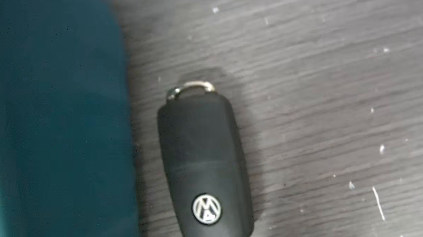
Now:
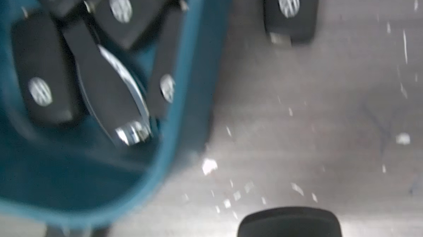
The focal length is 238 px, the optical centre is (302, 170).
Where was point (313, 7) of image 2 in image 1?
[241, 198]
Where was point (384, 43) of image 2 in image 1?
[349, 203]
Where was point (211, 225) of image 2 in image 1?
out of view
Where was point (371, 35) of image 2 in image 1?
[329, 196]
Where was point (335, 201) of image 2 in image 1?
out of view
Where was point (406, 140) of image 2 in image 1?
out of view
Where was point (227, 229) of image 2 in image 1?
out of view
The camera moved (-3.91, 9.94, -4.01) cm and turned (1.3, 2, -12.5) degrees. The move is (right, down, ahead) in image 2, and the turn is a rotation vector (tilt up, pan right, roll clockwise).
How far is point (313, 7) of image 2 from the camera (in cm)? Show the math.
Same point in image 1: (241, 198)
Lens distortion: small, but non-square pixels can throw off triangulation
Depth ≈ 14.4 cm
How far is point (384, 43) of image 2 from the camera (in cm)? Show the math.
Same point in image 1: (349, 203)
Lens distortion: small, but non-square pixels can throw off triangulation
Depth ≈ 15.6 cm
